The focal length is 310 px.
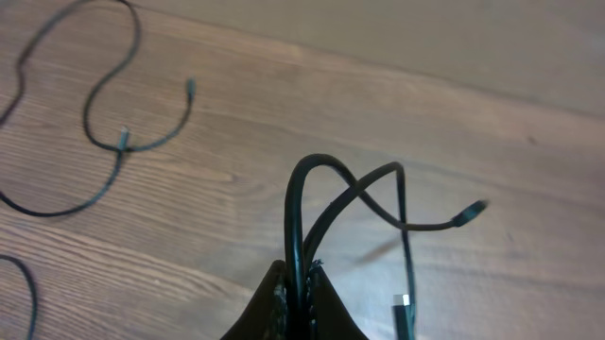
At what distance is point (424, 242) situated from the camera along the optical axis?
37.1cm

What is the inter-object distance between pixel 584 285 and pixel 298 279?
1.457 ft

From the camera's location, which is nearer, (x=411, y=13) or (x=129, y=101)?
(x=411, y=13)

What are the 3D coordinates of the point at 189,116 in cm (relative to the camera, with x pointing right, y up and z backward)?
(-16.1, 7.6, -43.4)

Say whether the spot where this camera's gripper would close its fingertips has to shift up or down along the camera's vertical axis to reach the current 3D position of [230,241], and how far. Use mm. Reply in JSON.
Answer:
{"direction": "down", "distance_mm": 49}

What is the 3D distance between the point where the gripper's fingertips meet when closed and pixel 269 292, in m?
0.03

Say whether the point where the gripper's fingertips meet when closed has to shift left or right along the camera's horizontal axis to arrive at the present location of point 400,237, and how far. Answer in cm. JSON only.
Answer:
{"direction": "right", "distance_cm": 11.8}

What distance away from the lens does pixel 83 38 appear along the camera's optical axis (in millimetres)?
491

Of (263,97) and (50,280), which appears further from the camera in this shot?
(263,97)

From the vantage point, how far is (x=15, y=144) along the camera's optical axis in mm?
400

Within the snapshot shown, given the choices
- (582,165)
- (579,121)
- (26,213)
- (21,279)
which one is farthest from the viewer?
(579,121)

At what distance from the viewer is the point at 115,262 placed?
342mm

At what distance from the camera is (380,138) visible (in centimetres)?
43.5

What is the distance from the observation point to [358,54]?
494 millimetres

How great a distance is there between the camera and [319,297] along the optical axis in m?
0.07

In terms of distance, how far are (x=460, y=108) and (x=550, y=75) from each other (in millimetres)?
126

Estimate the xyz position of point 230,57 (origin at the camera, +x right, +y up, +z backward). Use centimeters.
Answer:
(-11.7, 18.1, -48.8)

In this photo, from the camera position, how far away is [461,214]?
38.9 centimetres

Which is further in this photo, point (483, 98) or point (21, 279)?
point (483, 98)

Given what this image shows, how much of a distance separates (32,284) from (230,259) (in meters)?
0.21

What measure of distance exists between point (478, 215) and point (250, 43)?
42.5 centimetres

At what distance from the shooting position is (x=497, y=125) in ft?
1.49

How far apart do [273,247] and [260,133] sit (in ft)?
0.52

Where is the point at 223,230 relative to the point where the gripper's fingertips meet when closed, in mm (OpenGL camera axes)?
(-94, -38, -269)

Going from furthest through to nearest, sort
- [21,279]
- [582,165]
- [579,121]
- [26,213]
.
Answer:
[579,121], [582,165], [26,213], [21,279]

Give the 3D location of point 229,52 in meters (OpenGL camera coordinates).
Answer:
(-0.120, 0.191, -0.493)

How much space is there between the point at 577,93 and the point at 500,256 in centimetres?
28.8
